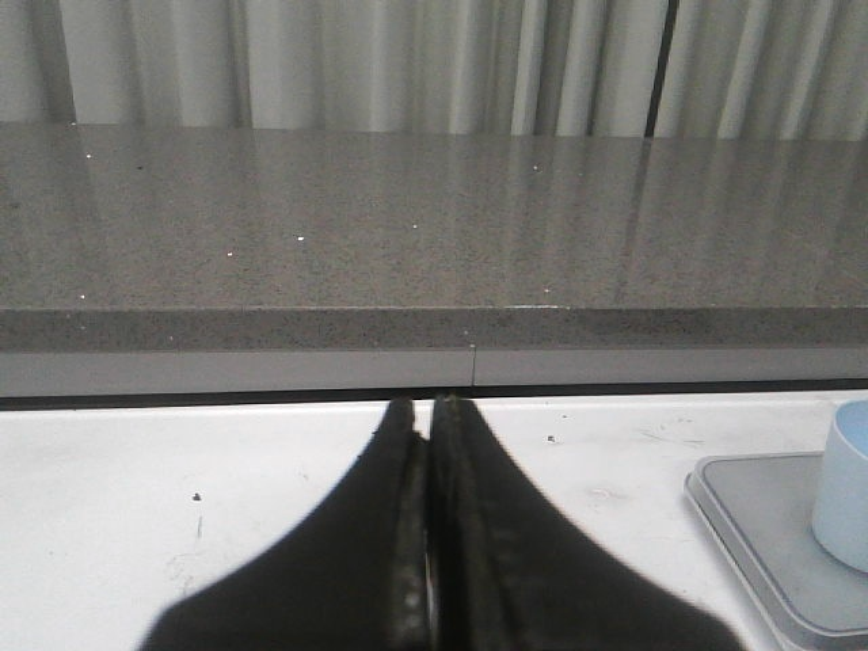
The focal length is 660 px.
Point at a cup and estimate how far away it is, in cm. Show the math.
Pixel: (844, 488)
Endpoints: (840, 406), (840, 560)
Size in the image = 560 − 406 = 154 px
Physical size ≈ 9.2 cm
Distance from the camera = focal length × physical size / size in the image = 660 × 9.2 / 154 = 39.4 cm
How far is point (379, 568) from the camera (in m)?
0.068
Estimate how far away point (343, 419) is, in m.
0.567
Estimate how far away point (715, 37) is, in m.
1.103
